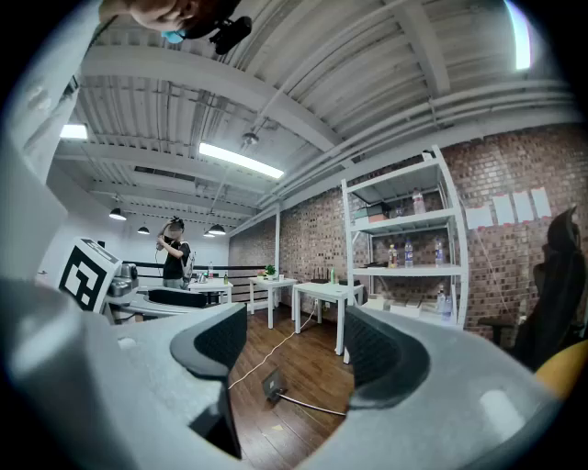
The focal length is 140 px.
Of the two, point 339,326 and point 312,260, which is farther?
point 312,260

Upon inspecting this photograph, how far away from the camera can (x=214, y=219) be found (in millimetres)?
5162

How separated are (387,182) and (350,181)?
929 millimetres

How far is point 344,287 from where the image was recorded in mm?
1618

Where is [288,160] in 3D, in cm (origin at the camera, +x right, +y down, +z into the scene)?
(-13.2, -133.8, 233.3)

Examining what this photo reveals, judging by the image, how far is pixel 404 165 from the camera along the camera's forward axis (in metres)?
1.415

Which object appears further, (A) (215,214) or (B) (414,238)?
(A) (215,214)

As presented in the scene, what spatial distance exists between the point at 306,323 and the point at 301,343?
0.585 meters

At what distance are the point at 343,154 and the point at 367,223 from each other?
43.20 inches

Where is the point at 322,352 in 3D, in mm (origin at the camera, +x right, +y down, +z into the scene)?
(308, 1364, 1310)

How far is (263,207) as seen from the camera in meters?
3.508

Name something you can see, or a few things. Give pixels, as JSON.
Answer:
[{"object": "dustpan", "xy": [273, 386]}, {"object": "person", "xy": [175, 252]}]

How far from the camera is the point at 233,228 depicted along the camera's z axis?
5.714 m

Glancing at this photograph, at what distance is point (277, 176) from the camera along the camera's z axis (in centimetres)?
194.8

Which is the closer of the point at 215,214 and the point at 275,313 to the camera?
the point at 275,313

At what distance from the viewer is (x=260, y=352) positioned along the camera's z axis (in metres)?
1.306

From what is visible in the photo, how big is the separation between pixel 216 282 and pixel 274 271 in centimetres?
93.3

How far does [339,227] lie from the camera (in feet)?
6.877
